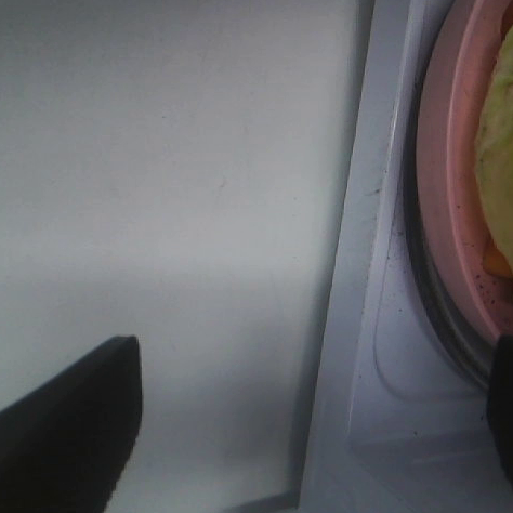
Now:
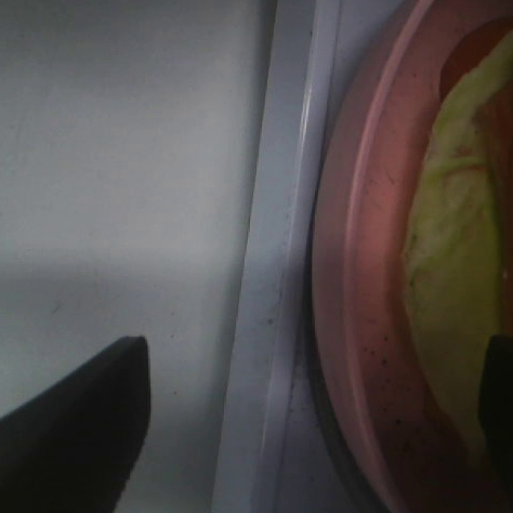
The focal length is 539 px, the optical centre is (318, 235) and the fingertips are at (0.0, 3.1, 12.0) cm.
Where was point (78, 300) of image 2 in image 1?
[236, 179]
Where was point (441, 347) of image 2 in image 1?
[500, 209]
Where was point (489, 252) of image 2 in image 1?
out of view
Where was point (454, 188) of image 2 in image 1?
out of view
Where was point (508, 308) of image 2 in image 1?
out of view
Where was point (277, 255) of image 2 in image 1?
[382, 146]
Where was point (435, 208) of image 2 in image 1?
[500, 108]
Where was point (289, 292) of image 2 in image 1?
[391, 170]
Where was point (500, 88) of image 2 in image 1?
out of view
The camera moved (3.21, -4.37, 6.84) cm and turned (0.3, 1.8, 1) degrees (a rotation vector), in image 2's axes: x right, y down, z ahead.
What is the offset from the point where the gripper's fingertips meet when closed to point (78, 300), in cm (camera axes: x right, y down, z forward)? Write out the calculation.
Same point in image 1: (236, 179)
Lens distortion: small
Without the rotation = (236, 179) rotated by (-0.3, -1.8, -1) degrees = (218, 183)
Parallax in x = 218 - 78 = 140 px
Pixels from centre = 218 - 318 = -100 px
Depth = (focal length * move right - pixels from centre * move ahead) / parallax = (539 * 3.21 - (-100) * 6.84) / 140 = (1730.19 - (-684)) / 140 = 2414.19 / 140 = 17.2 cm
Right of the camera = (x - centre x) * depth / focal length = (78 - 318) * 17.2 / 539 = -7.7 cm
Down from the camera = (y - centre y) * depth / focal length = (300 - 235) * 17.2 / 539 = 2.1 cm
Offset = (right, down, depth) - fingertips = (-7.7, 2.1, 17.2) - (0.0, 3.1, 12.0) = (-7.7, -1.0, 5.2) cm
If I closed now, would that point be between the fingertips? no
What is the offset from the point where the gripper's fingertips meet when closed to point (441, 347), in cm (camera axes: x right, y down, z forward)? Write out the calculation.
Same point in image 1: (500, 209)
Lens distortion: small
Without the rotation = (500, 209) rotated by (-0.3, -1.8, -1) degrees = (481, 209)
Parallax in y = 209 - 347 = -138 px
Pixels from centre = 209 - 235 = -26 px
Depth = (focal length * move down - pixels from centre * move ahead) / parallax = (539 * (-4.37) - (-26) * 6.84) / (-138) = (-2355.43 - (-177.84)) / (-138) = -2177.59 / (-138) = 15.8 cm
Right of the camera = (x - centre x) * depth / focal length = (441 - 318) * 15.8 / 539 = 3.6 cm
Down from the camera = (y - centre y) * depth / focal length = (347 - 235) * 15.8 / 539 = 3.3 cm
Offset = (right, down, depth) - fingertips = (3.6, 3.3, 15.8) - (0.0, 3.1, 12.0) = (3.6, 0.2, 3.8) cm
If I closed now, would that point be between the fingertips? no
